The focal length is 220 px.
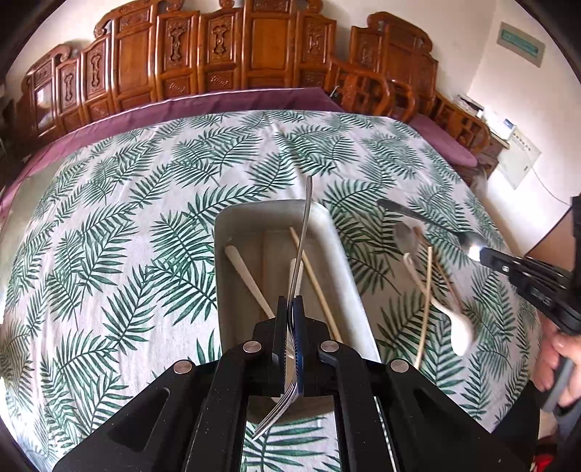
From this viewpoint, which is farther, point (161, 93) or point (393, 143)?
point (161, 93)

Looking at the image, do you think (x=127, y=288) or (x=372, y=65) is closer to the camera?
(x=127, y=288)

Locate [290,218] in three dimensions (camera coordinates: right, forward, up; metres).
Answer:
(0.001, 0.260, 0.033)

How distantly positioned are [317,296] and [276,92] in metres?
1.015

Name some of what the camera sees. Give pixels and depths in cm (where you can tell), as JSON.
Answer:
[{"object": "white plastic fork", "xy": [247, 276], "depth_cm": 23.1}, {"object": "grey tray", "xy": [338, 247], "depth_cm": 21.7}, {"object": "chopstick", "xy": [314, 281], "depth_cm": 24.1}, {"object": "metal fork", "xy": [301, 241]}]

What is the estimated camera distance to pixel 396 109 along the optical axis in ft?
2.315

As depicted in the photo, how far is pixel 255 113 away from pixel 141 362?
0.546 m

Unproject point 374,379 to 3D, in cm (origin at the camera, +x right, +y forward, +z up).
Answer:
(3.1, 6.7, -4.8)

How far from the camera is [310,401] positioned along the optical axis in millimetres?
176

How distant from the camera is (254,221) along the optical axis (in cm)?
25.3

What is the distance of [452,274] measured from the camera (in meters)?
0.281

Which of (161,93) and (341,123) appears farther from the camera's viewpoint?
(161,93)

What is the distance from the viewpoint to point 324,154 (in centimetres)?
40.0

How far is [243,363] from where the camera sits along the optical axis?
2.76 inches

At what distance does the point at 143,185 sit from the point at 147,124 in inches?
23.57

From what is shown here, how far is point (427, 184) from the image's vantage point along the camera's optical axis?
40.6cm

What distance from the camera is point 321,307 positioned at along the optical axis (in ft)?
0.756

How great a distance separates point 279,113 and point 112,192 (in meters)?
0.420
